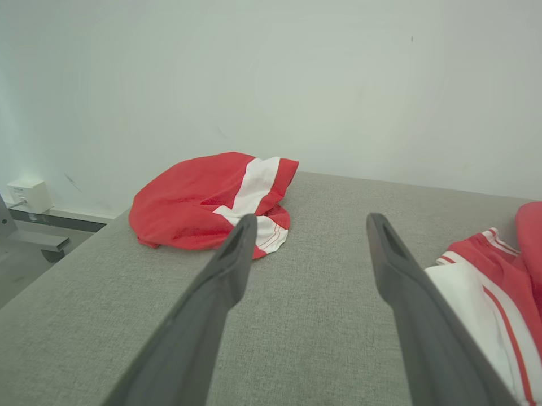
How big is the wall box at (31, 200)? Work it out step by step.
True size ≈ 10.1 cm
Opposite edges: (25, 181), (35, 213)
Size in pixels = √((35 - 25)² + (213 - 181)²) = 34 px
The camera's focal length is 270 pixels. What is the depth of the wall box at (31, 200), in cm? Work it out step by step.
Depth = focal length × true size / size in pixels = 270 × 10.1 / 34 = 80.2 cm
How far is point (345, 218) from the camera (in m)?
0.36
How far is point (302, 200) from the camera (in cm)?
39.3
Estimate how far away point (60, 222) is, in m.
0.84
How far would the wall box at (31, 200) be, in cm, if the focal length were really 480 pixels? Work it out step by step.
Depth = focal length × true size / size in pixels = 480 × 10.1 / 34 = 142.6 cm
